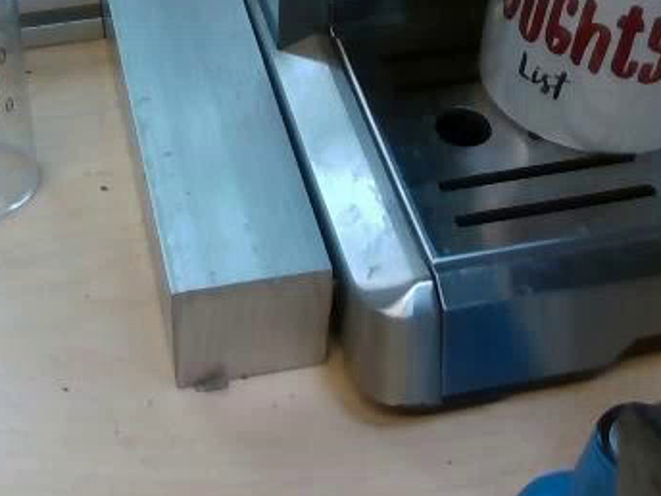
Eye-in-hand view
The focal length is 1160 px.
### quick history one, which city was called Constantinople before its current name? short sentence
Istanbul was formerly called Constantinople.

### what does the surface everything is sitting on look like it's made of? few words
Light wood or wood laminate

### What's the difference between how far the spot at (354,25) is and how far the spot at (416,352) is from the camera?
6.5 centimeters

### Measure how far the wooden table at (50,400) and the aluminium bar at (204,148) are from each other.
9.7 centimeters

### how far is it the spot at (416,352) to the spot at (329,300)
3.2 centimeters

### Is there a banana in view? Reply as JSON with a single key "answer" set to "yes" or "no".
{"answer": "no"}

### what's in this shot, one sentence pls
A square metal bar lies on a light wood surface beside a shiny metal appliance with a slotted tray, and a white cup with red lettering stands on the tray.

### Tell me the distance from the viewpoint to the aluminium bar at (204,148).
38.3 centimeters

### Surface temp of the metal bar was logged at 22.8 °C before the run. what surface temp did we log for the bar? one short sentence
The bar's surface temperature was logged at 22.8 °C.

